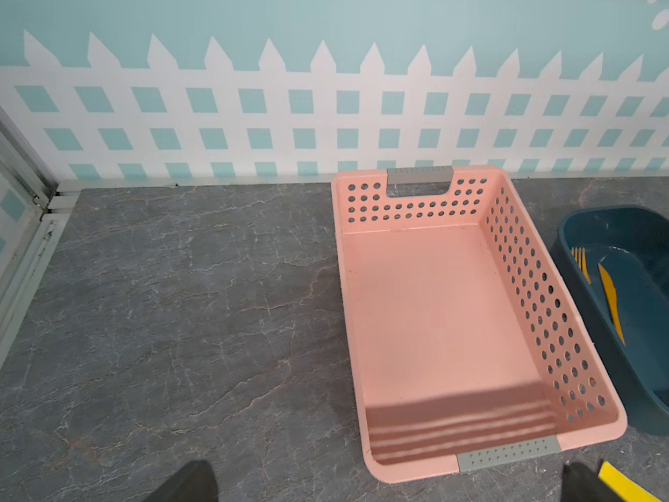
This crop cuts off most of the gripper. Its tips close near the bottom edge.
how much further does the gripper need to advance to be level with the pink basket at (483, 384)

The pink basket at (483, 384): 22.4 centimetres.

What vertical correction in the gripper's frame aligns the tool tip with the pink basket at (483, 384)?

Move the gripper 17.0 centimetres down.

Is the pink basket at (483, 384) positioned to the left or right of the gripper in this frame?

That's right.

